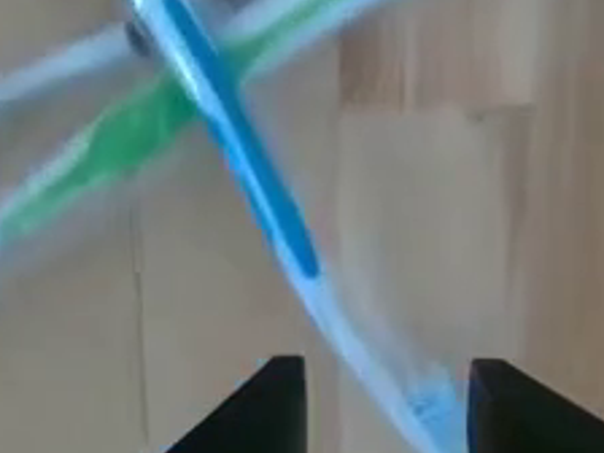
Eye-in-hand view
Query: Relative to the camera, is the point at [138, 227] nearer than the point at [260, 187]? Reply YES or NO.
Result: NO.
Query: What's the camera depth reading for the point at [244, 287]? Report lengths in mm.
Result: 192 mm.
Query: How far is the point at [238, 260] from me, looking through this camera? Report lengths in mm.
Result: 191 mm.
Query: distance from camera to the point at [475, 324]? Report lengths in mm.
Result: 201 mm.
